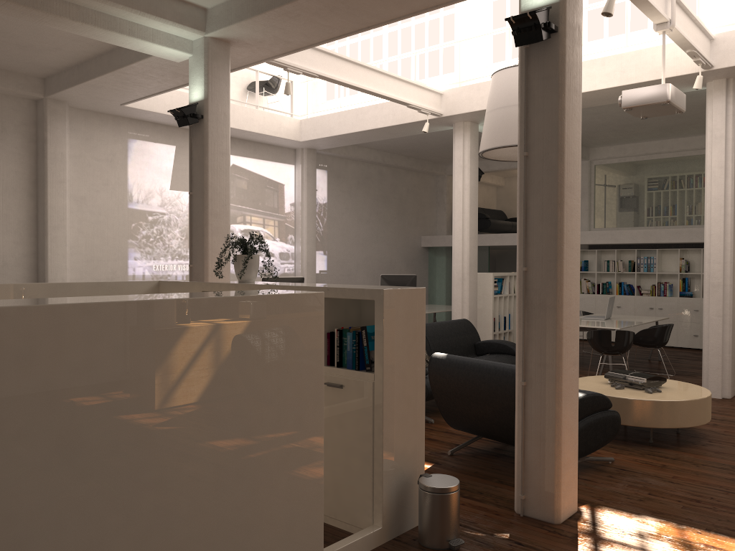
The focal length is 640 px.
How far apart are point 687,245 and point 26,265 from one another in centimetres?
1504

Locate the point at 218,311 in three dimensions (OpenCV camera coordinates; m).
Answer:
(-0.84, 0.21, 3.61)

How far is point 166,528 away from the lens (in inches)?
133

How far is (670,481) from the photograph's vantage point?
20.2 ft

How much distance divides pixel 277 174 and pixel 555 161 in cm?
1145

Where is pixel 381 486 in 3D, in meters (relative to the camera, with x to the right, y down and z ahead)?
(0.10, 1.58, 4.77)

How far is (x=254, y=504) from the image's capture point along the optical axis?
383 cm

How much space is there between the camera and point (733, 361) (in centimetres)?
1005

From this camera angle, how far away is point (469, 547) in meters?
4.73

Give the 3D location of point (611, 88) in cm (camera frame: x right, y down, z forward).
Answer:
(403, -308, 1049)

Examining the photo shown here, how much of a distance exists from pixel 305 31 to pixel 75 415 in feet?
20.4

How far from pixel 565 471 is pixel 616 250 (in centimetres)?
1293

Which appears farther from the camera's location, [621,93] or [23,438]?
[621,93]

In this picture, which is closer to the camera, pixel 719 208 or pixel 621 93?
pixel 719 208

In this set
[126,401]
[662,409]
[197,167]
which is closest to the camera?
[126,401]

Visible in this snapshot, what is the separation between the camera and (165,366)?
11.0ft

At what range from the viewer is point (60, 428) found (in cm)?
295

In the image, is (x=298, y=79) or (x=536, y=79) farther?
(x=298, y=79)

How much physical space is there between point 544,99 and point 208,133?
15.2ft

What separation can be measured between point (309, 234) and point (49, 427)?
44.0ft

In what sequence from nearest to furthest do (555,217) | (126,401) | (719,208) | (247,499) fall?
(126,401) → (247,499) → (555,217) → (719,208)

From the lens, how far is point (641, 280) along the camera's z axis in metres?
16.8

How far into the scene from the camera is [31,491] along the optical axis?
2.85 m
